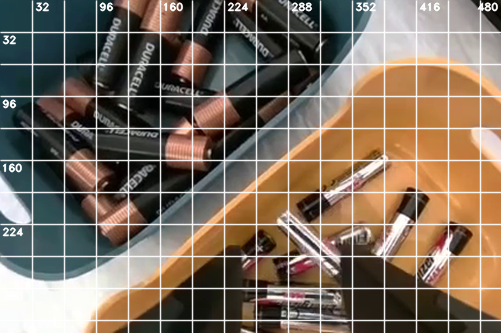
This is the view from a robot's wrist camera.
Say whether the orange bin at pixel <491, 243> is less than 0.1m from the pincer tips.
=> yep
